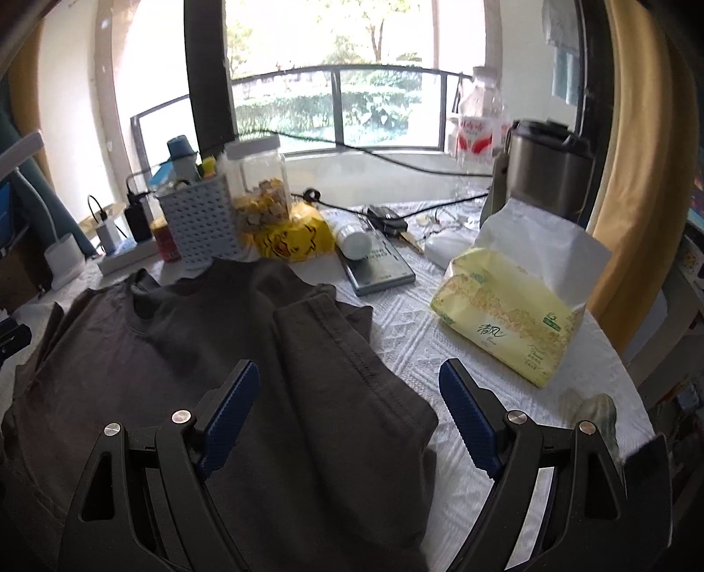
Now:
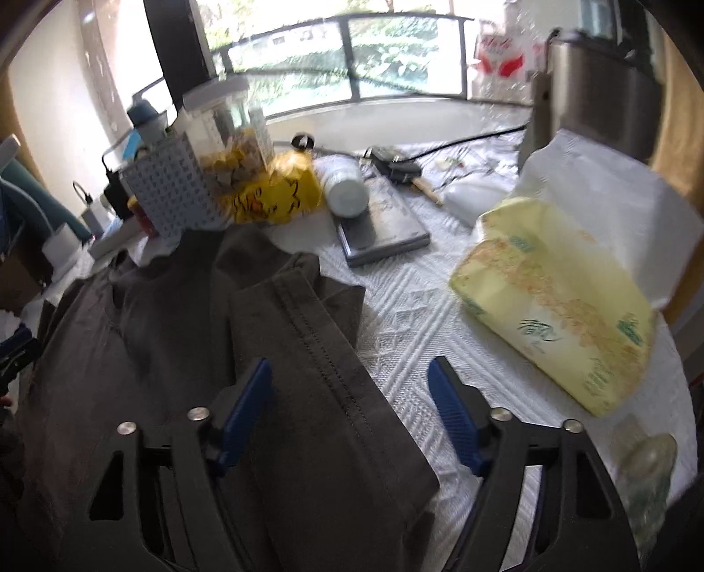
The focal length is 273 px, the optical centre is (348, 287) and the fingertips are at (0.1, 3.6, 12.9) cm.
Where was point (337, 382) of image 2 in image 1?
[361, 366]
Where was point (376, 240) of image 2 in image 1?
[376, 277]
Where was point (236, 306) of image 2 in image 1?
[281, 318]
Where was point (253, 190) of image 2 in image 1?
[280, 233]
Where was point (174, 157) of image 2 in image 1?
[212, 194]
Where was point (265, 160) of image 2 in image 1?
[288, 209]
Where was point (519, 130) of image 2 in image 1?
[483, 196]
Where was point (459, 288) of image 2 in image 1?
[436, 308]
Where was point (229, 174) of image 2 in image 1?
[258, 216]
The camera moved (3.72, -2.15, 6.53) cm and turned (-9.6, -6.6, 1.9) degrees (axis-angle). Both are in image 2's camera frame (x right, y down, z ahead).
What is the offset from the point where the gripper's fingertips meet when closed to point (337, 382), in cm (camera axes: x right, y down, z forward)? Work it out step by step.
Match in image 1: (361, 366)
Lens distortion: small
Without the rotation = (361, 366) rotated by (9.6, 6.6, -1.9) degrees = (394, 318)
Shift in y = 318 - 382 = -64 px
Pixels from centre = 318 - 287 = 31 px
Depth = (focal length × move down - pixels from centre × move ahead) / shift = (273 × (-2.15) - 31 × 6.53) / (-64) = (-586.95 - 202.43) / (-64) = -789.38 / (-64) = 12.3 cm
Right of the camera ≈ -0.5 cm
Down from the camera ≈ 4.5 cm
From the fingertips = (right, down, depth) - fingertips = (-0.5, 4.5, 12.3) - (0.1, 3.6, 12.9) = (-0.6, 0.9, -0.6) cm
If I closed now, would that point be between the fingertips? yes
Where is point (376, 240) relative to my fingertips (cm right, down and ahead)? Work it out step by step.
Match in image 1: (376, 277)
Lens distortion: small
Without the rotation = (376, 277) rotated by (9.6, 6.6, -1.9) degrees = (408, 228)
Shift in x = 408 - 376 = 32 px
Pixels from centre = 408 - 348 = 60 px
Depth = (focal length × move right - pixels from centre × move ahead) / shift = (273 × 3.72 - 60 × 6.53) / 32 = (1015.56 - 391.8) / 32 = 623.76 / 32 = 19.5 cm
Right of the camera ≈ 2.1 cm
Down from the camera ≈ -3.5 cm
From the fingertips = (right, down, depth) - fingertips = (2.1, -3.5, 19.5) - (0.1, 3.6, 12.9) = (2.0, -7.1, 6.6) cm
If I closed now, would that point be between the fingertips? no
